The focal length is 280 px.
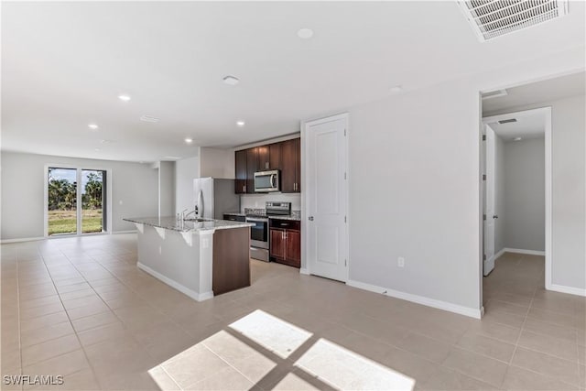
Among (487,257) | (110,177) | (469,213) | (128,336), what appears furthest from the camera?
(110,177)

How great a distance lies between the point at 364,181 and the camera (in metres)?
3.89

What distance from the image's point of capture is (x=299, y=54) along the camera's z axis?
8.14ft

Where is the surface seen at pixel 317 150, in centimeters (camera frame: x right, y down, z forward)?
(39, -72, 449)

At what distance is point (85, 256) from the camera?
6027 mm

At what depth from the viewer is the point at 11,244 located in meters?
7.44

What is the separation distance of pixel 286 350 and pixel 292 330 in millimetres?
348

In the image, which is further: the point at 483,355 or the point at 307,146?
the point at 307,146

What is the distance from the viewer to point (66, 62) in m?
2.59

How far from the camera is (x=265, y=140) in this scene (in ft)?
20.8

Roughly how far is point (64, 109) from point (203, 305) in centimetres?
337

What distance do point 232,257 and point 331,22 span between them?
3.03 m

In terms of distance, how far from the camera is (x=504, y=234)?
635 centimetres

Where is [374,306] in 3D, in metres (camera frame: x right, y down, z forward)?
(0.95, 1.29, 3.26)

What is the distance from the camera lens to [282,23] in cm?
203

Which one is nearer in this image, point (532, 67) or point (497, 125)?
point (532, 67)

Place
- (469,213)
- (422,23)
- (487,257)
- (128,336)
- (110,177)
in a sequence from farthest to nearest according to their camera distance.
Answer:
(110,177) → (487,257) → (469,213) → (128,336) → (422,23)

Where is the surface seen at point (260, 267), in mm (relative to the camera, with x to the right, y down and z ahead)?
(-594, 1321, 5129)

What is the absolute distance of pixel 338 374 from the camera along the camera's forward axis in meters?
2.01

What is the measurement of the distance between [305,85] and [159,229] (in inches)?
121

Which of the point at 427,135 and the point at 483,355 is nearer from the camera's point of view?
the point at 483,355

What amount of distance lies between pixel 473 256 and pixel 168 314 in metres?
3.34

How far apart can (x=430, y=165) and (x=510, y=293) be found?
2.10 m
